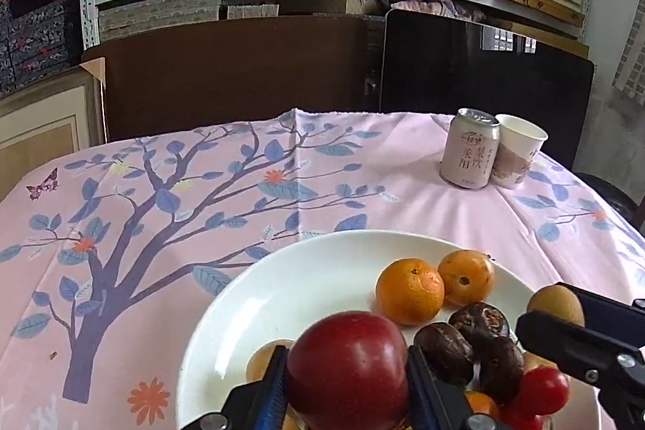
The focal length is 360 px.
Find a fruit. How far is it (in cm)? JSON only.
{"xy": [345, 366], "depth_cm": 9.2}
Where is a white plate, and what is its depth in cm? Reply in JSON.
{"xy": [316, 277], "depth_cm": 25.9}
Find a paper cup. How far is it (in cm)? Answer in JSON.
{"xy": [523, 138], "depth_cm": 38.0}
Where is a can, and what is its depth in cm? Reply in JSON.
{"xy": [471, 143], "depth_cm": 38.5}
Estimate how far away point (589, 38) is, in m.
1.082
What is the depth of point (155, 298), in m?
0.255
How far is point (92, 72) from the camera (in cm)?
72.9
